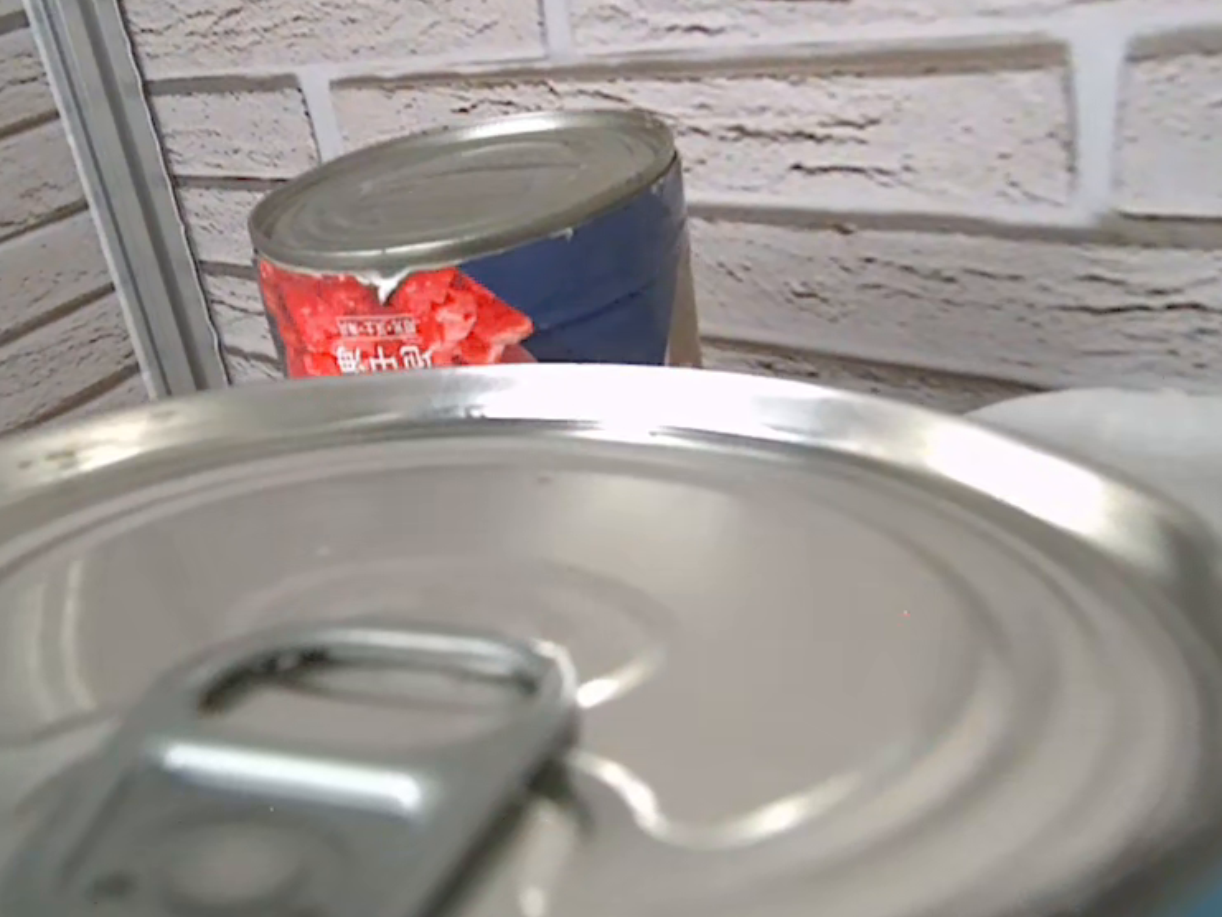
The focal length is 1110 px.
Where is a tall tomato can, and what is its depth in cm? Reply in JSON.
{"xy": [469, 244], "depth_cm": 15.9}
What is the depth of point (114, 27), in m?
0.586
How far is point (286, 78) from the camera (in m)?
0.517
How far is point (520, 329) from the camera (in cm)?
16.3
